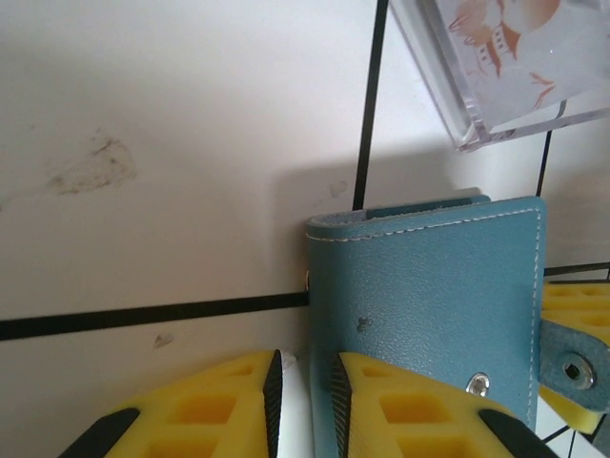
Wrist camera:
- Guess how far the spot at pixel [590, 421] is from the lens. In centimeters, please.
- 11.2 cm
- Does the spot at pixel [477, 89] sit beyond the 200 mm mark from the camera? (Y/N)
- N
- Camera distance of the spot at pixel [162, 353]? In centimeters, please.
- 8.3 cm
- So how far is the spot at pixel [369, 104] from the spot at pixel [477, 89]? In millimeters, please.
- 35 mm
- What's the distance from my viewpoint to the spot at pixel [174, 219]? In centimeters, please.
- 8.0 cm
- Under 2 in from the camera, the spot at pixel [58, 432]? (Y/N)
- N
